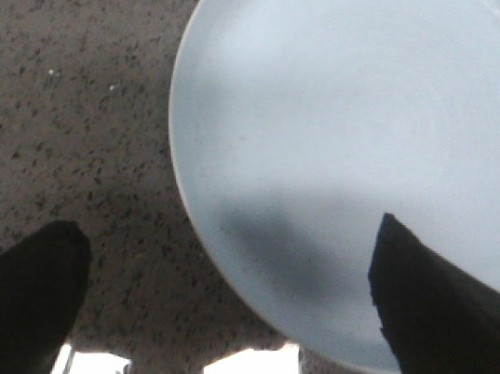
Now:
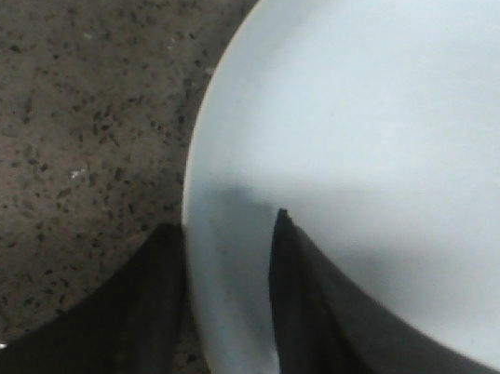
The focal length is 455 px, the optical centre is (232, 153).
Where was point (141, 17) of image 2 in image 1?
out of view
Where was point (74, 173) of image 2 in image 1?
[111, 87]
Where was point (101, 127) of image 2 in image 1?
[130, 58]
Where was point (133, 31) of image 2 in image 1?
out of view
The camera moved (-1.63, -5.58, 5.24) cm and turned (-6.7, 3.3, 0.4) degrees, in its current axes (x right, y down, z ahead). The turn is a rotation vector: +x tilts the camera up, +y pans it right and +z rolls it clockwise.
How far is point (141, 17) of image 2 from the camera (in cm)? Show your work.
Same point in image 1: out of view, so can't triangulate
Depth ≈ 14.2 cm
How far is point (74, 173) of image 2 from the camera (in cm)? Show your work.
Same point in image 1: (111, 87)
Lens distortion: small
Corrected for the turn = (111, 87) rotated by (6.7, -3.3, -0.4) degrees = (78, 31)
Disparity in y = 31 - 173 = -142 px
Pixels from centre = 31 - 153 = -122 px
Depth = (focal length × move down - pixels from centre × move ahead) / disparity = (455 × (-5.58) - (-122) × 5.24) / (-142) = (-2538.9 - (-639.28)) / (-142) = -1899.62 / (-142) = 13.4 cm
